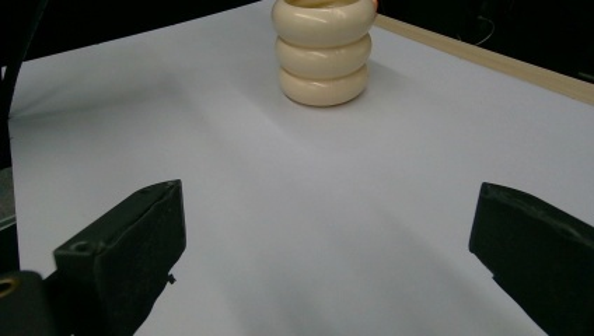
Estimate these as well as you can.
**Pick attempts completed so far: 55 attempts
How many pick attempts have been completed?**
55 attempts

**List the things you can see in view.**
Two black gripper fingers, a white tabletop with a wooden edge strip, and a cream ringed container.

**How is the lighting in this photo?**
Dim, with a dark background and soft shadows.

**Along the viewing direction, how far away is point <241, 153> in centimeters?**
28.5

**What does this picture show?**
A robot gripper's two black fingers are open over a white tabletop, with a glossy cream container shaped like stacked rings farther back.

